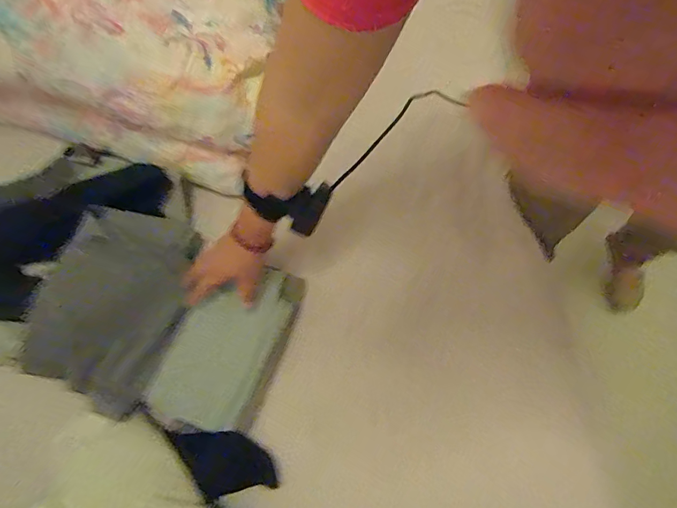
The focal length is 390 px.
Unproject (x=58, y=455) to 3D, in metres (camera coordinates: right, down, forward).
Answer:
(-0.365, 0.264, 0.546)

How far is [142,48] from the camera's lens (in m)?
0.541

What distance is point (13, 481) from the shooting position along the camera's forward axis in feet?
1.749

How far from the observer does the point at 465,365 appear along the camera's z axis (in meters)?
0.638

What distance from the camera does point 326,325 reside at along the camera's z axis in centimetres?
62.5

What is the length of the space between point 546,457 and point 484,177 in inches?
17.66

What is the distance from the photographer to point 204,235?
0.668 m

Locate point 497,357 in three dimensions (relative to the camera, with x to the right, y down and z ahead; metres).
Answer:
(0.269, 0.174, 0.636)

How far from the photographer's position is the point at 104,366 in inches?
22.62

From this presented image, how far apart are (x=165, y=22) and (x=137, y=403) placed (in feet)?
1.694

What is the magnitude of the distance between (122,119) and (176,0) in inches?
7.43

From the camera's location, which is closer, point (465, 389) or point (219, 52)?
point (219, 52)

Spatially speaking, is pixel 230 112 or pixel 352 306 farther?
pixel 352 306

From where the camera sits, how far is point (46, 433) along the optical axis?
0.552 m

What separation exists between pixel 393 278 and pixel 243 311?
0.243 m

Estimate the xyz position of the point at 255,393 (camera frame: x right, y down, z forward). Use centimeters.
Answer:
(-11.7, 20.2, 57.5)

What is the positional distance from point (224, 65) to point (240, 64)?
0.069 feet

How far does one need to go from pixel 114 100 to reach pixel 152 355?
362 millimetres

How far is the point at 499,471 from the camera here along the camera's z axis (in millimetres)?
571

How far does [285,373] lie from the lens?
0.597 m
